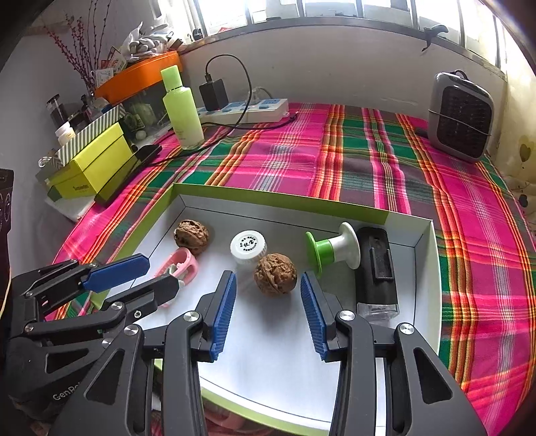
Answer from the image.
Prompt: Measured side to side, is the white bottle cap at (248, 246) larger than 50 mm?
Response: nope

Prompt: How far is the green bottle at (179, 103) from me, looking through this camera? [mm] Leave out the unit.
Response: 267

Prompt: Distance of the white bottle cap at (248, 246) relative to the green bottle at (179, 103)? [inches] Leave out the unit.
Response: 10.6

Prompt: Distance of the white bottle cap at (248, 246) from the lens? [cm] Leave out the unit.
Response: 15.1

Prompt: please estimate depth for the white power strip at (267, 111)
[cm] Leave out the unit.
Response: 32.7

